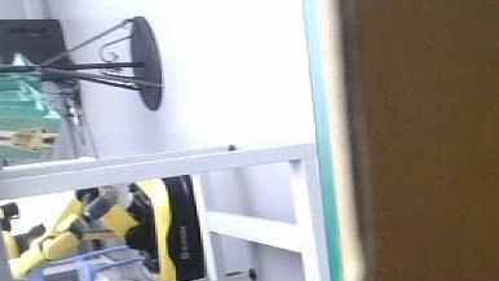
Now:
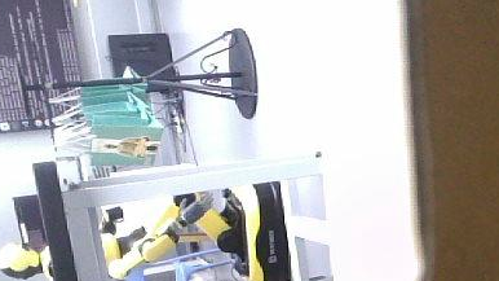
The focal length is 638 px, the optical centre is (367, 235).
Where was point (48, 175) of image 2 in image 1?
out of view
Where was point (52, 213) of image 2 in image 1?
out of view
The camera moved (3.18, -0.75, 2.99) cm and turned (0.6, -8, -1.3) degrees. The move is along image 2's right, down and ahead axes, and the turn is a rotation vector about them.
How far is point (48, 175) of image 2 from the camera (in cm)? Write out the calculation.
Same point in image 1: out of view, so can't triangulate
Depth: about 177.9 cm
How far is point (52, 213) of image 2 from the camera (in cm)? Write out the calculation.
Same point in image 1: out of view, so can't triangulate
Depth: about 178.1 cm
